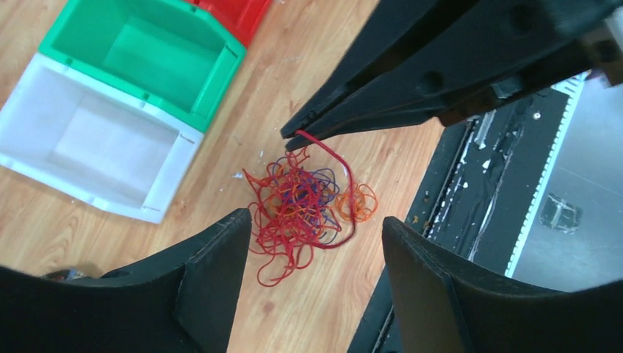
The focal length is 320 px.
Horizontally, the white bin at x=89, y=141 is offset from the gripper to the left.
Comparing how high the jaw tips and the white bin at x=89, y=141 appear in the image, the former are lower.
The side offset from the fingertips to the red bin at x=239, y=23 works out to 101 mm left.
